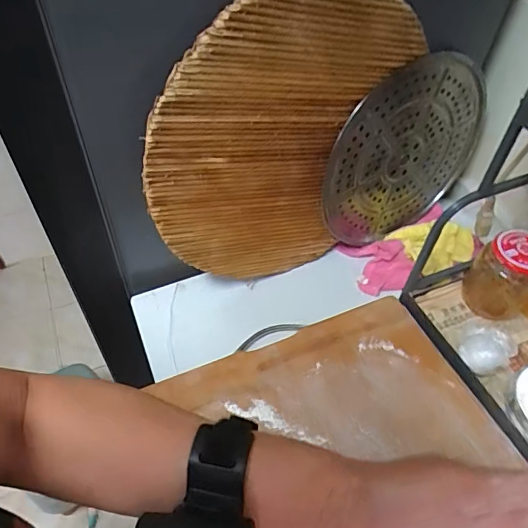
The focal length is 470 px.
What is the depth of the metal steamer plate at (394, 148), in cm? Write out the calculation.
Opposite edges: (480, 71), (326, 224)
Actual size: about 31.6 cm
Apparent size = sqrt((480 - 326)^2 + (224 - 71)^2) = 217 px
Depth = focal length * actual size / apparent size = 470 * 31.6 / 217 = 68.4 cm
